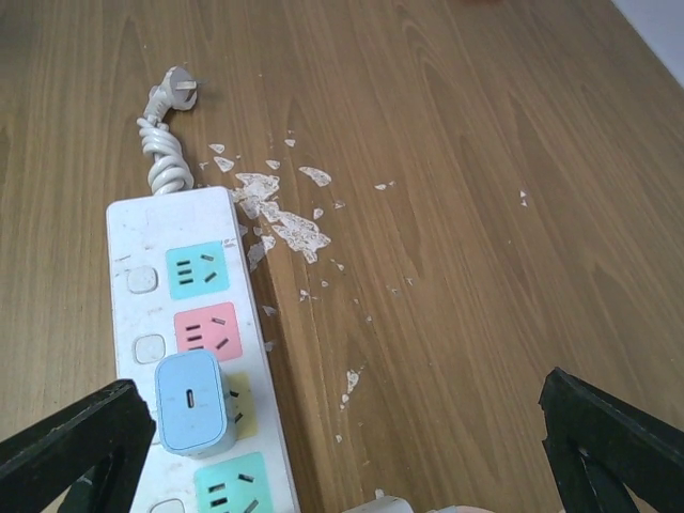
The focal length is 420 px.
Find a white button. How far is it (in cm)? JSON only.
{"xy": [141, 277], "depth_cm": 24.4}
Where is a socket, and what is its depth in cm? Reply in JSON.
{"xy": [233, 485], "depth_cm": 20.3}
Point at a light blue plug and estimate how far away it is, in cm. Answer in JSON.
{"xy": [196, 430], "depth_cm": 17.4}
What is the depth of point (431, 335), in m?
0.285
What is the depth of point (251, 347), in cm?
23.5
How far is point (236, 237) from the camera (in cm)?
26.5
